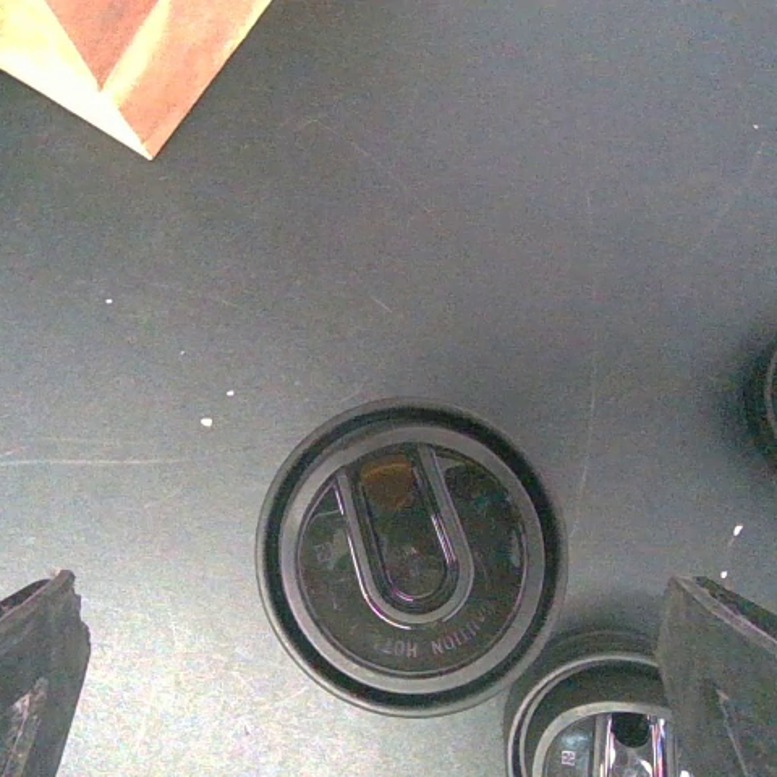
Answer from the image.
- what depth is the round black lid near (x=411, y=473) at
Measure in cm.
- Roughly 17.6 centimeters.
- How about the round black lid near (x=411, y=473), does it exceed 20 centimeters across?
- No
